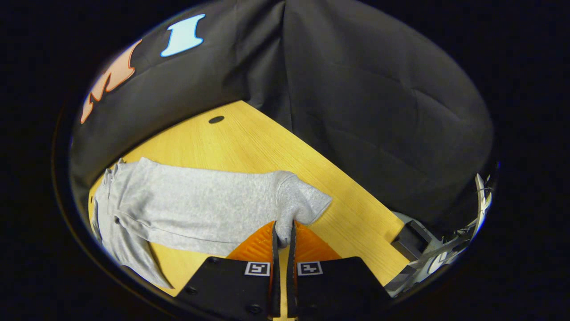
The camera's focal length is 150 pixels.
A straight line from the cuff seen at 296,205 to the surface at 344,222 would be 3 in long.
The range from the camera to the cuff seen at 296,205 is 6 in.
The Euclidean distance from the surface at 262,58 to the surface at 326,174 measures 25 in.
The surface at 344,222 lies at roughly 7 in from the camera.
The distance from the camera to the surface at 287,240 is 4 in.
